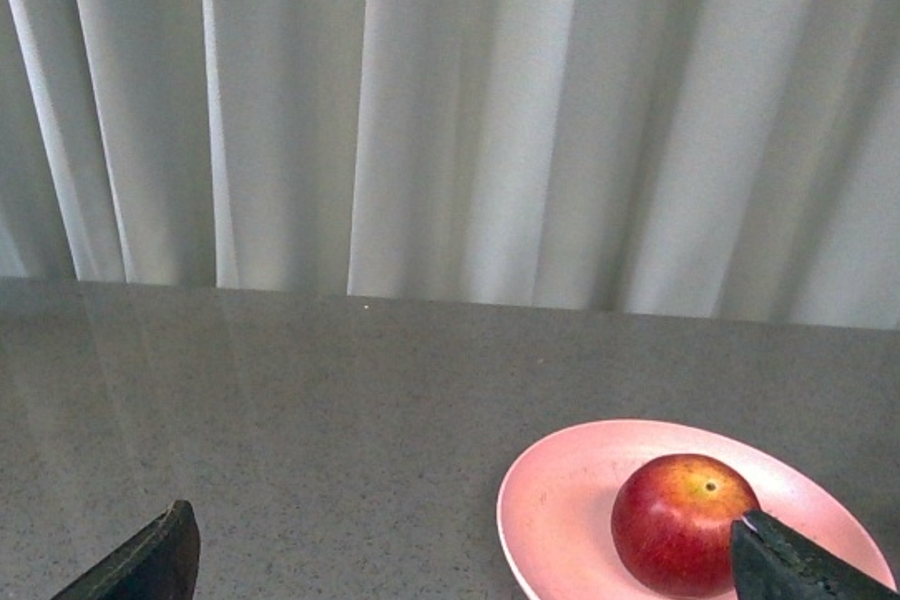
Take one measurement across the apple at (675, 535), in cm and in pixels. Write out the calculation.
Actual size ~ 8.0 cm
Edges: (656, 590), (704, 455)
Size in pixels = sqrt((704 - 656)**2 + (590 - 455)**2) = 143 px
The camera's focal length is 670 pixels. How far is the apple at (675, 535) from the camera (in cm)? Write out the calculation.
Depth = focal length * actual size / size in pixels = 670 * 8.0 / 143 = 37.5 cm
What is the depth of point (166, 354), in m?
0.64
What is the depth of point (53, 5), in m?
0.60
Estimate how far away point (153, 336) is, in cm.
67.5
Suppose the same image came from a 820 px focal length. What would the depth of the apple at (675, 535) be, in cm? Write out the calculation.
Depth = focal length * actual size / size in pixels = 820 * 8.0 / 143 = 45.9 cm
